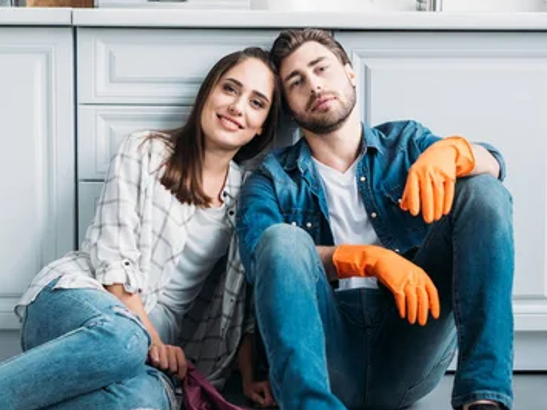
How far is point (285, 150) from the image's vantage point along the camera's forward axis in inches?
92.6

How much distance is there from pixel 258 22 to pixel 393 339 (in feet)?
2.94

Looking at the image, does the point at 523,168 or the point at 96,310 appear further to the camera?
the point at 523,168

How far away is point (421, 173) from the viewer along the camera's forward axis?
2.02m

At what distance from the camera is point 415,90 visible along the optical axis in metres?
2.63

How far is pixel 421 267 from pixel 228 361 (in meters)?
0.55

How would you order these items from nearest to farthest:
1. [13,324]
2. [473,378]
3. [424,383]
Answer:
1. [473,378]
2. [424,383]
3. [13,324]

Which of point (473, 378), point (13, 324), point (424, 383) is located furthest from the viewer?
point (13, 324)

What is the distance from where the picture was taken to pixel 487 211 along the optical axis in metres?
1.92

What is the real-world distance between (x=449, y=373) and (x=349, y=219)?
70cm

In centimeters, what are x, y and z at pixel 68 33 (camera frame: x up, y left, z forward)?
(43, 51, 261)

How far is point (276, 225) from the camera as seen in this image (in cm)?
192

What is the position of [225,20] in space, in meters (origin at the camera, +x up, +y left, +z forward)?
(0.45, 0.12, 2.56)

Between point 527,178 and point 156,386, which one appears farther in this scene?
point 527,178

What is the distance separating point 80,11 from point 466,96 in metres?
0.98

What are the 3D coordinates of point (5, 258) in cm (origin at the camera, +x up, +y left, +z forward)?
(-13, 68, 263)

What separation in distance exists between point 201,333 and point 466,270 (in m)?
0.81

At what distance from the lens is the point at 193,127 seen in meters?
2.44

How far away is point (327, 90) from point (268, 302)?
66 cm

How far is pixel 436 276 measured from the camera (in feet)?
6.85

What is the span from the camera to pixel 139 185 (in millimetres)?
2363

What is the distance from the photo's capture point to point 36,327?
2.19m

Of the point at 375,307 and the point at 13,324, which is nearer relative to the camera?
the point at 375,307
